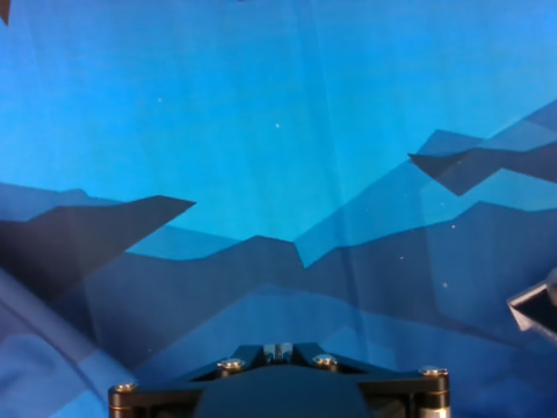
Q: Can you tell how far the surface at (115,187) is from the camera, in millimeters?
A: Approximately 413mm.
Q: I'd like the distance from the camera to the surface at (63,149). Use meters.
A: About 0.410m from the camera.
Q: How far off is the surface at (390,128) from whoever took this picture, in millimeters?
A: The camera is 414mm from the surface at (390,128).
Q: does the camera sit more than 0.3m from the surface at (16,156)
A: yes
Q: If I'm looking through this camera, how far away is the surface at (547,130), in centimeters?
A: 41.7cm from the camera.
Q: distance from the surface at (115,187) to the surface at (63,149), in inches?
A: roughly 1.9in
